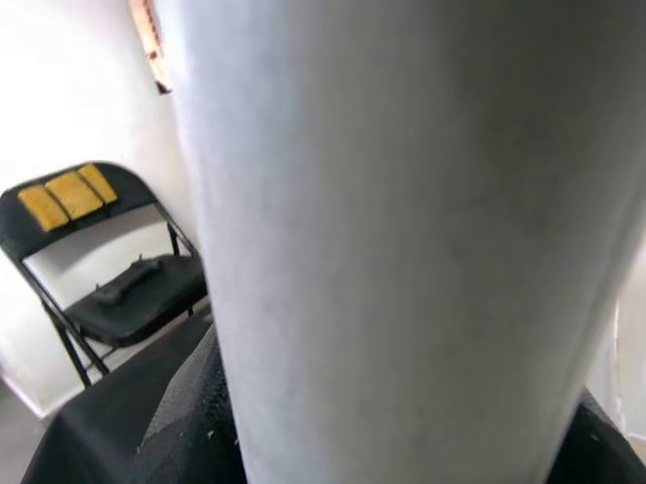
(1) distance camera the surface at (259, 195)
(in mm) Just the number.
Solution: 55
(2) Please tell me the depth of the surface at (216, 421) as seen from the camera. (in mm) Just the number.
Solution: 65
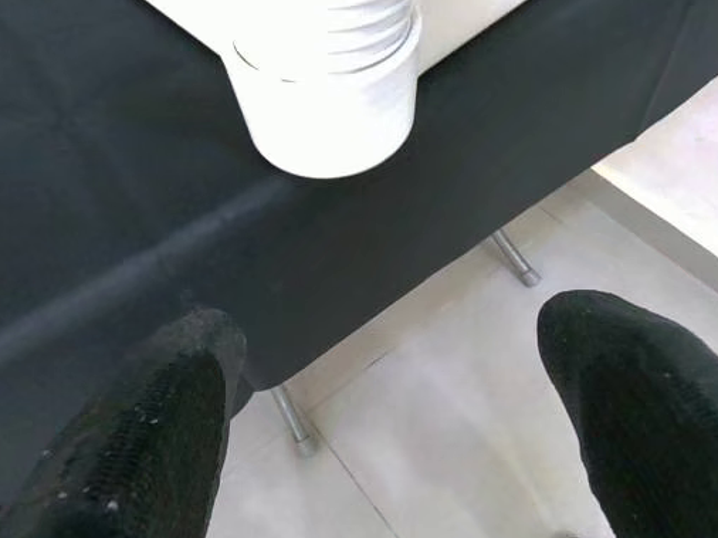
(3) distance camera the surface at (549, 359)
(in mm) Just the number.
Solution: 100
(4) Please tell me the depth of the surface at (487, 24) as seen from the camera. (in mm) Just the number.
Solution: 268
